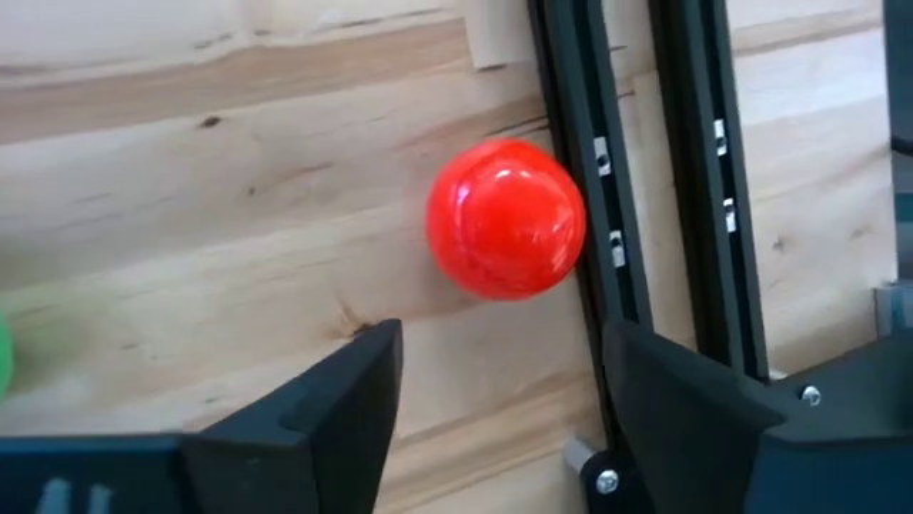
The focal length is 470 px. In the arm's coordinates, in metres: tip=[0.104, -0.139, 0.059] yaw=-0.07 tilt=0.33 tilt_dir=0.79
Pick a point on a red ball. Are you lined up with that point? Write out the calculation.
Red ball: at (505, 229)
Going straight down, the gripper lands at: (446, 285)
Offset right in the image ≈ 0.012 m
Offset up in the image ≈ 0.024 m
Image right, in the arm's axes = (cos(yaw), sin(yaw)) = (cos(-0.07), sin(-0.07)) = (0.998, -0.070)
Image up, in the arm's axes = (-sin(yaw), cos(yaw)) = (0.070, 0.998)
Move = offset right × image right + offset up × image up = 0.012 × (0.998, -0.070) + 0.024 × (0.070, 0.998) = (0.014, 0.023) m
Goal = tip + move = (0.104, -0.139) + (0.014, 0.023) = (0.118, -0.116) m
Length of the move = √(0.014² + 0.023²) = 0.027 m
Lined up (within 0.02 m)? 0.027 ≥ 0.02, so no
